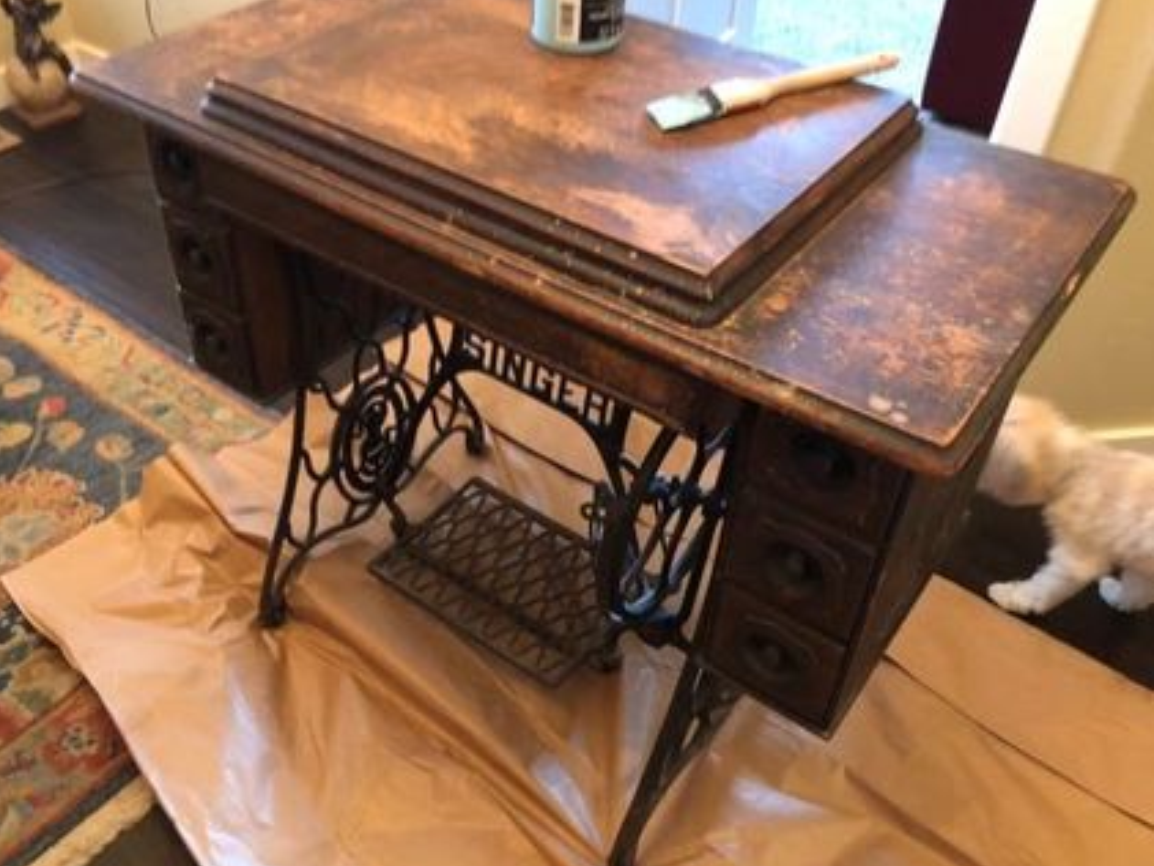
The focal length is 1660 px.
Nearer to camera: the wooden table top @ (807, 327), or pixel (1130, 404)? The wooden table top @ (807, 327)
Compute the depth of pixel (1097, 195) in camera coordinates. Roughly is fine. 5 feet
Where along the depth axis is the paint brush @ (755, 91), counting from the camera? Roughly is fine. 5 feet
